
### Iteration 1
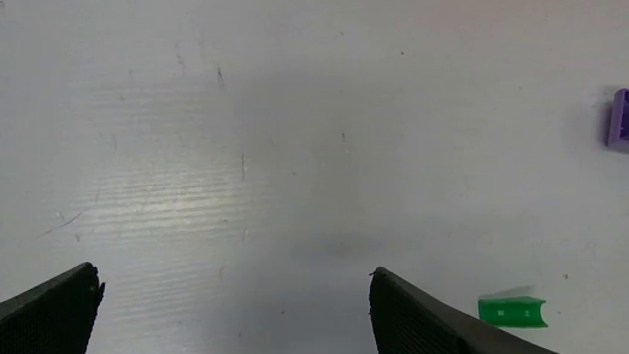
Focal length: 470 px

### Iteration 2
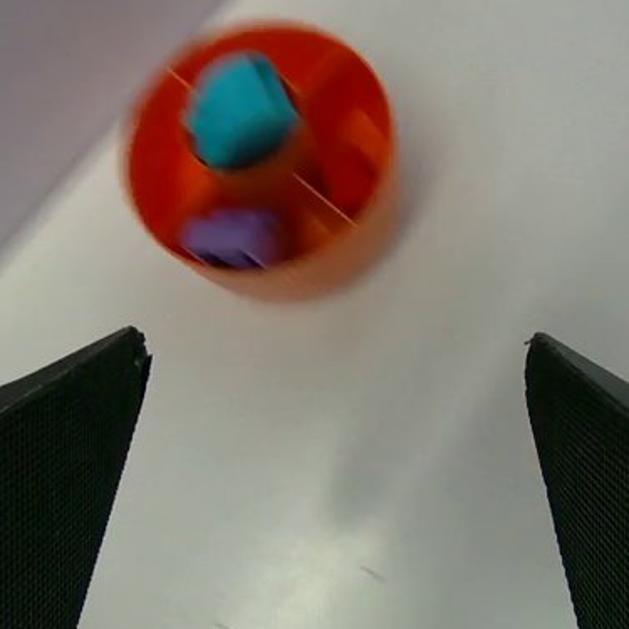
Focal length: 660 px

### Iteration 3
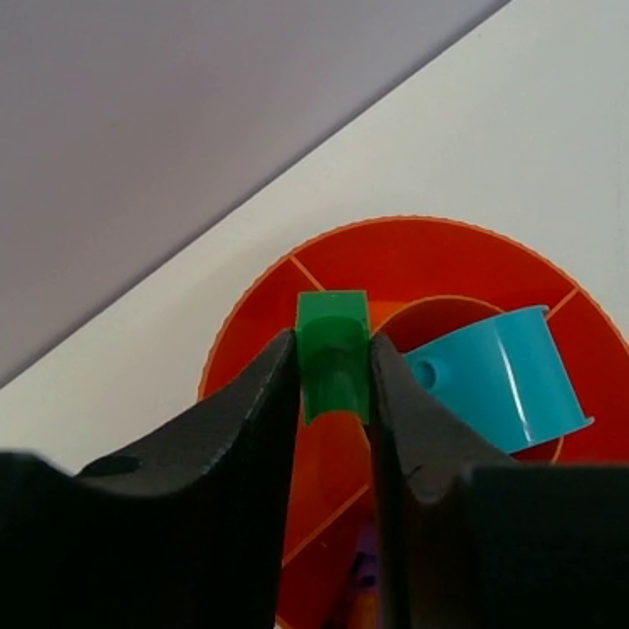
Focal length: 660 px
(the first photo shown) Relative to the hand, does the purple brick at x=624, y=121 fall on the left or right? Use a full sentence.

With the gripper as reference, the purple brick at x=624, y=121 sits to the right.

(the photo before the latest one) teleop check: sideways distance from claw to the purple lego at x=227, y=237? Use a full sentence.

The horizontal offset in the image from the tool tip to the purple lego at x=227, y=237 is 6.1 centimeters left.

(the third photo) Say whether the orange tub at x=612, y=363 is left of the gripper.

No.

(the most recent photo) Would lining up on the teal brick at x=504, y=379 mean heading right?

Yes.

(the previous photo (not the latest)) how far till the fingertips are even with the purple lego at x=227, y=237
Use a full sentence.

Along the gripper's pointing direction, the purple lego at x=227, y=237 lies ahead of the fingertips by 13.5 centimeters.

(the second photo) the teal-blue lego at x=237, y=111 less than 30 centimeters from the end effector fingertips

Yes.

